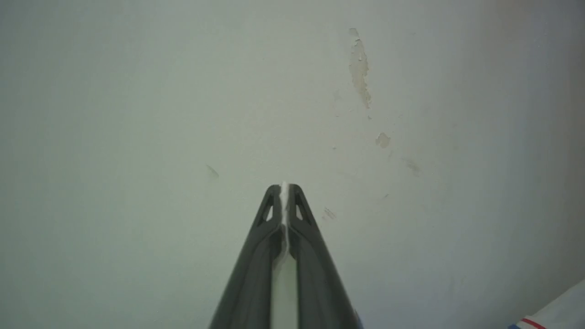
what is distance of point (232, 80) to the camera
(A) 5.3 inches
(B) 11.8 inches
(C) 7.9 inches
C
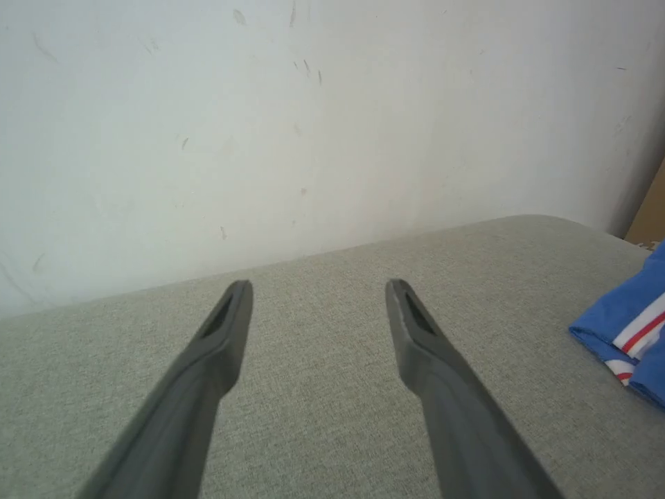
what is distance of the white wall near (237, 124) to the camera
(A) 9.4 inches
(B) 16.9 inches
B
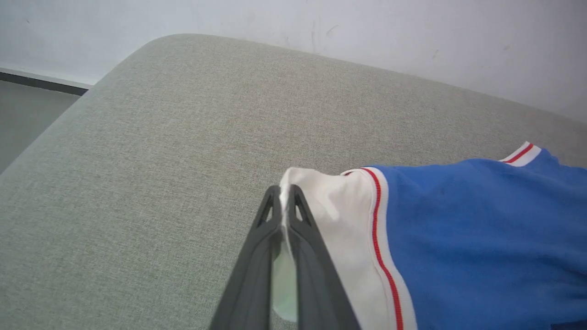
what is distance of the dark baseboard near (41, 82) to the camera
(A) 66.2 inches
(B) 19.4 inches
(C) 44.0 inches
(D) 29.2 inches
D
